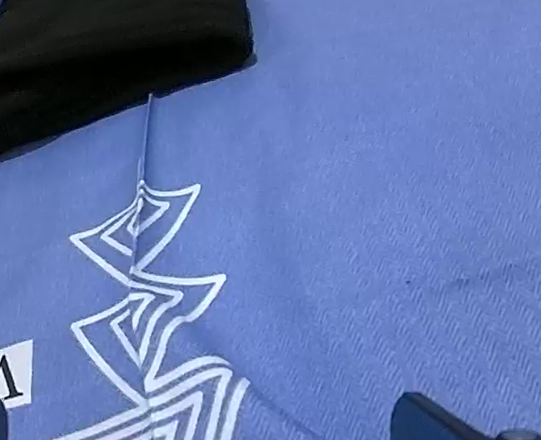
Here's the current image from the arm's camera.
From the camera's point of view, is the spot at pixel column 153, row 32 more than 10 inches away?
Yes.
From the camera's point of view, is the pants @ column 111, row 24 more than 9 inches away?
Yes.
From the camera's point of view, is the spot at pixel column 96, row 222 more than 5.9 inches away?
Yes.
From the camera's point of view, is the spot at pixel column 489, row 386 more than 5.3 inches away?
Yes.
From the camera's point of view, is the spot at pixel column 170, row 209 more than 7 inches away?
Yes.
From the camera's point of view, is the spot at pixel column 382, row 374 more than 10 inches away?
No.
